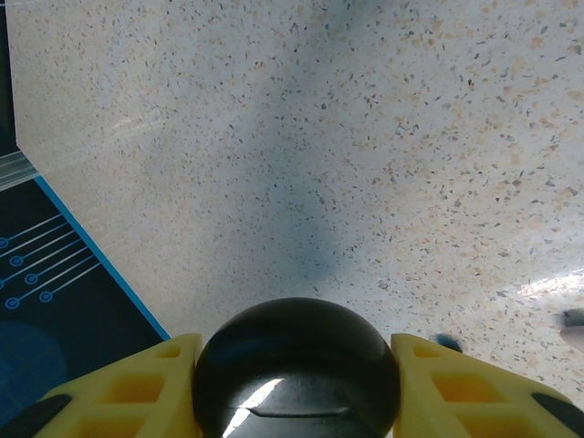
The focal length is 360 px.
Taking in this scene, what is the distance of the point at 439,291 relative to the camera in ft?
0.72

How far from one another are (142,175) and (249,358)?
0.34 metres

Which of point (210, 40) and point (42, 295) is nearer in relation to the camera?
point (210, 40)

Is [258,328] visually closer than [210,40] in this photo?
Yes

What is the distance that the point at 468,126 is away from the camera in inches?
6.42

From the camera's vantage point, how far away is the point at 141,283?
0.54 meters

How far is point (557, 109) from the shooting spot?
141mm

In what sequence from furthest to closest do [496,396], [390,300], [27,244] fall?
[27,244] → [390,300] → [496,396]

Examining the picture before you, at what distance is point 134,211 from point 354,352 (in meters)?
0.41

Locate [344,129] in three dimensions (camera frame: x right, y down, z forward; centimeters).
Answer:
(2.9, -5.3, 20.2)

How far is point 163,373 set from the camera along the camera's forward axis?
7.2 cm

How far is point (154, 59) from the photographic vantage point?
0.27m

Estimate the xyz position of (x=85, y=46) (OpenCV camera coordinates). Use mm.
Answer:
(-185, -156, 314)

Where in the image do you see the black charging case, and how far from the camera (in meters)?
(297, 360), 0.071 meters

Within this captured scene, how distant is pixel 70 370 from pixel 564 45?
69.4 centimetres

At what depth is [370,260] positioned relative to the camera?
0.24 metres

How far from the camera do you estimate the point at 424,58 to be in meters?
0.16
